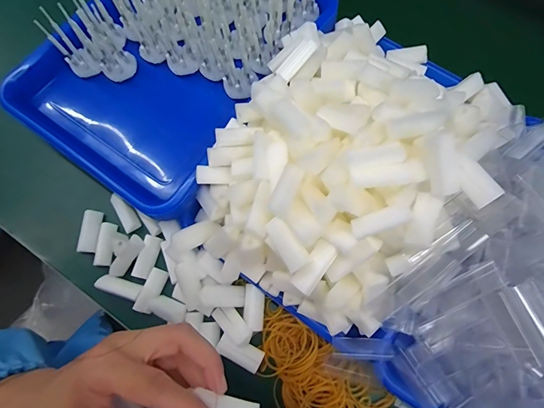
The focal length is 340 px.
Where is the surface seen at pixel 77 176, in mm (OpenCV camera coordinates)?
(-472, -65, 837)

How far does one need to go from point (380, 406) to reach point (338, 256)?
16.4 cm

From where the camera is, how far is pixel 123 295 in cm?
35.0

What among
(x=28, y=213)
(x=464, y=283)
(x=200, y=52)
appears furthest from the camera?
(x=28, y=213)

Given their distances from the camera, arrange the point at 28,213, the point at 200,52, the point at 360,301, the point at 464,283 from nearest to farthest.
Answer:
1. the point at 464,283
2. the point at 360,301
3. the point at 200,52
4. the point at 28,213

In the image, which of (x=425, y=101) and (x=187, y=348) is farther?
(x=425, y=101)

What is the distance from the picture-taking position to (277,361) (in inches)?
13.04

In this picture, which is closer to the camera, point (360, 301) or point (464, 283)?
point (464, 283)

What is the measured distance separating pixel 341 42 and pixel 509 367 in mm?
330

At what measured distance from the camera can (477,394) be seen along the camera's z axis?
0.274 m

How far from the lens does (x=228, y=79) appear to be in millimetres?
376

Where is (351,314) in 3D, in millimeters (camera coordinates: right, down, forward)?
(68, 94, 284)

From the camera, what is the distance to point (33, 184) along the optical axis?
0.837 m

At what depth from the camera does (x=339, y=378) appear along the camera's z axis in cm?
32.2

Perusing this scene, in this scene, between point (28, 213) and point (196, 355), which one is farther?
point (28, 213)

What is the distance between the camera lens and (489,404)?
272 millimetres

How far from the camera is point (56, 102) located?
0.413 m

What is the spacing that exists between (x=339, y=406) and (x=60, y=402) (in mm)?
228

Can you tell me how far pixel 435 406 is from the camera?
295mm

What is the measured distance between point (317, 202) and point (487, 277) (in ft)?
0.485

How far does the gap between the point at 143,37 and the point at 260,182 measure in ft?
0.798

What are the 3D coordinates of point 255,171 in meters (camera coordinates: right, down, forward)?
(-0.014, -0.029, 0.295)

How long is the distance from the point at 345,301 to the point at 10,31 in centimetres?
68.5
